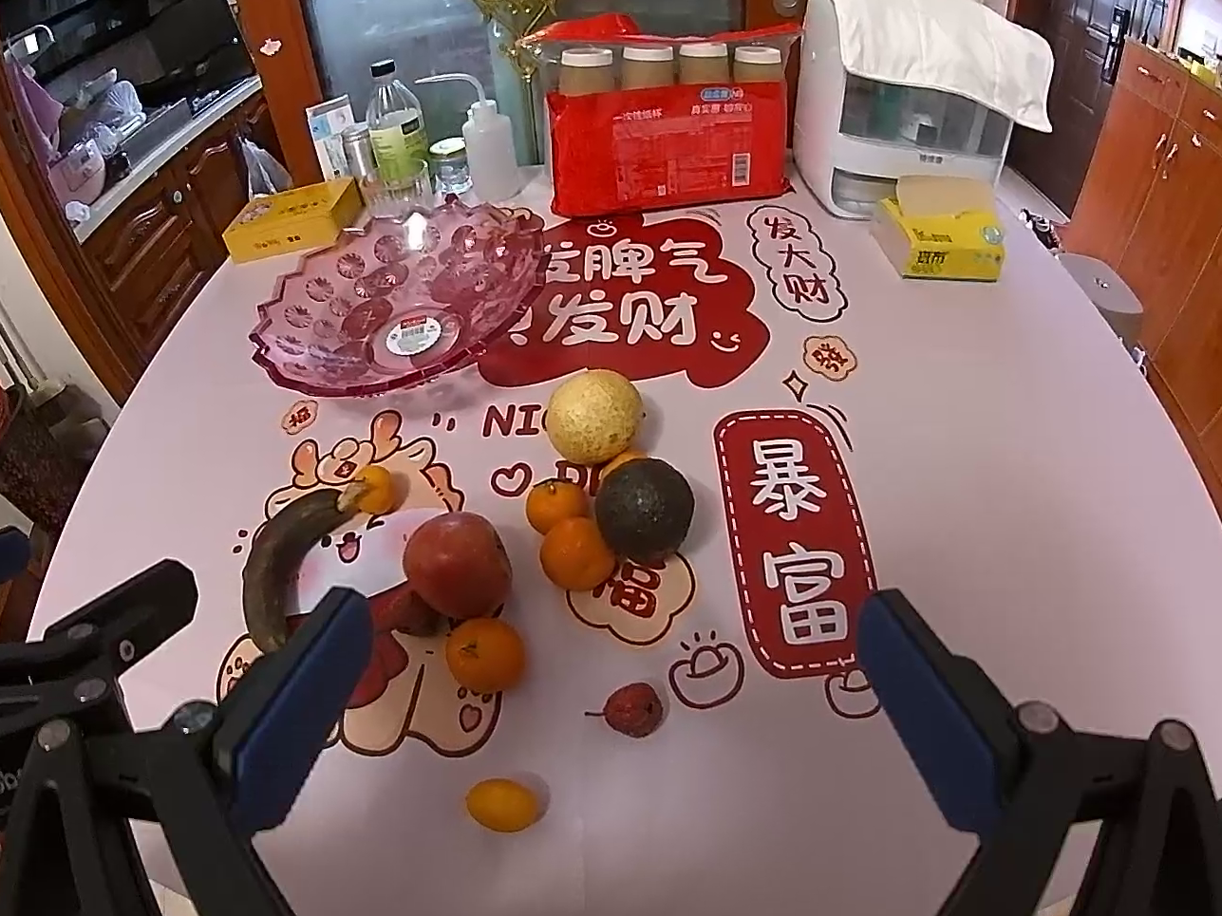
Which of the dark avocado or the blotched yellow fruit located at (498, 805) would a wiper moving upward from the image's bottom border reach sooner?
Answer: the blotched yellow fruit
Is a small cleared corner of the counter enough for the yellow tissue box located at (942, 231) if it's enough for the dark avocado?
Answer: no
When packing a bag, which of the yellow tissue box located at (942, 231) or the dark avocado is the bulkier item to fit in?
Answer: the yellow tissue box
